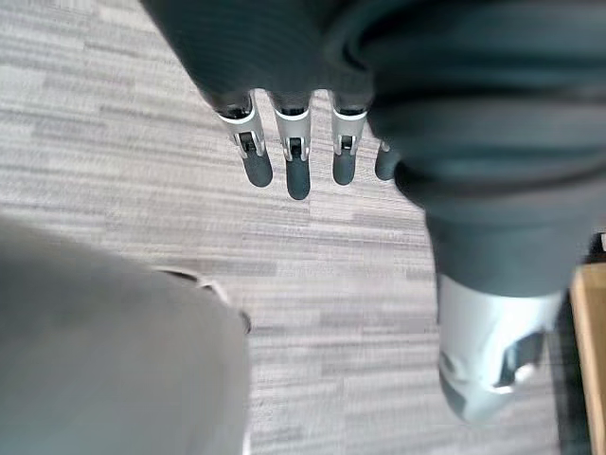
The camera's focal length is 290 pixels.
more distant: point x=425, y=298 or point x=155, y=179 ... Point x=425, y=298.
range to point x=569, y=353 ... 30.7 in.
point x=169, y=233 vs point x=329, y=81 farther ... Point x=169, y=233.
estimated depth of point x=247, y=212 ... 22.5 in.
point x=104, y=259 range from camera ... 5.8 in.
